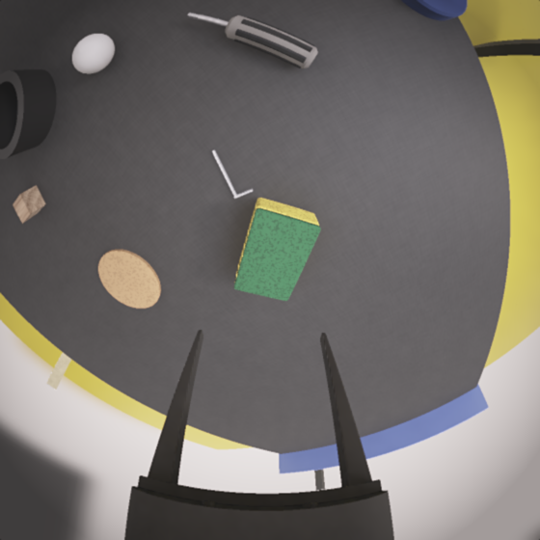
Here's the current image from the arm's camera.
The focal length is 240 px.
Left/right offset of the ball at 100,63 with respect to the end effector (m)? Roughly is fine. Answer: left: 0.14 meters
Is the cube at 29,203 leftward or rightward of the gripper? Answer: left
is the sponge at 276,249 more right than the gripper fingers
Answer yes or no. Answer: yes
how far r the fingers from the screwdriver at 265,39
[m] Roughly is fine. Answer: 0.21 meters
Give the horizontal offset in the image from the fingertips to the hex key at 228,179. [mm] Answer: left: 32 millimeters
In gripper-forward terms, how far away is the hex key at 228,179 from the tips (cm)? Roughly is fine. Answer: 12 centimeters
